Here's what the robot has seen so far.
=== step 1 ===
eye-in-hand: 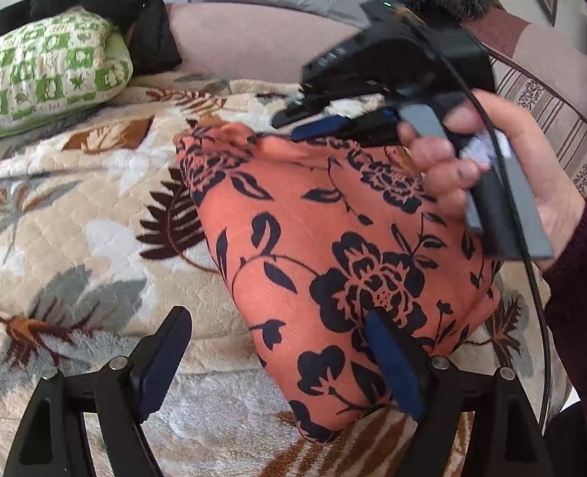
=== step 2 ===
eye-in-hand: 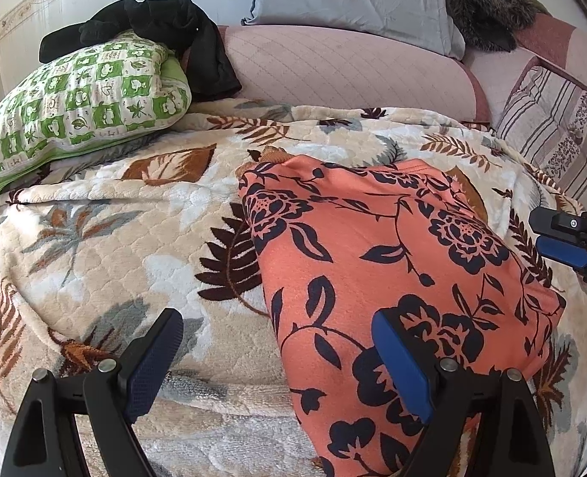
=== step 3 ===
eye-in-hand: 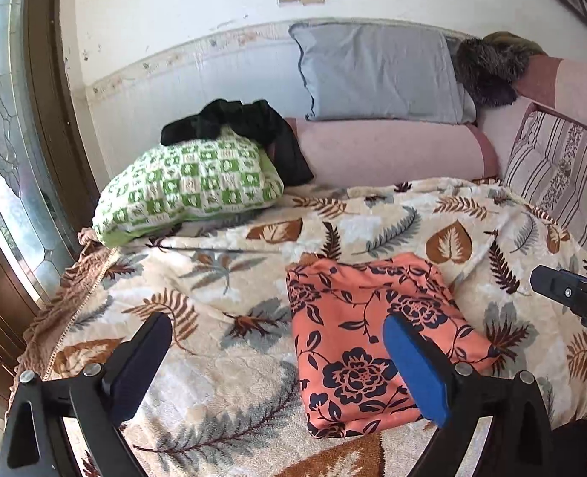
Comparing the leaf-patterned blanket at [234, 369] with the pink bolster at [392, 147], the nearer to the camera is the leaf-patterned blanket.
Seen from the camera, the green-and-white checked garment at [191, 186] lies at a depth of 56 cm.
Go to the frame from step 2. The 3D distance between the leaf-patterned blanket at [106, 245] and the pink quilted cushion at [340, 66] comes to 50 cm.
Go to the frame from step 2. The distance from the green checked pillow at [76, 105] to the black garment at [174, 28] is 25 cm.
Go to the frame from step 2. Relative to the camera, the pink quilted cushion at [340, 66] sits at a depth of 43 cm.
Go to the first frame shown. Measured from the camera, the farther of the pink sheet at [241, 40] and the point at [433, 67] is the pink sheet at [241, 40].
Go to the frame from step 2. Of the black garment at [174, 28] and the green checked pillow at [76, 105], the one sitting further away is the black garment.
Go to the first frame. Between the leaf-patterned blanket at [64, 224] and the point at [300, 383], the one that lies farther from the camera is the leaf-patterned blanket at [64, 224].
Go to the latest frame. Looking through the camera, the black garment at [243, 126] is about 68 cm away.
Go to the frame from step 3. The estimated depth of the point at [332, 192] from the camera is 71 cm.
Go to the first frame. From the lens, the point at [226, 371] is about 13 cm away.
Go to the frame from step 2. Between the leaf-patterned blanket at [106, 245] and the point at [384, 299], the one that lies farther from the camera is the leaf-patterned blanket at [106, 245].
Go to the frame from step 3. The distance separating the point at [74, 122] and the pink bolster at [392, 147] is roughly 125 cm.
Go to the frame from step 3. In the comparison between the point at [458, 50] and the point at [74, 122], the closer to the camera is the point at [458, 50].
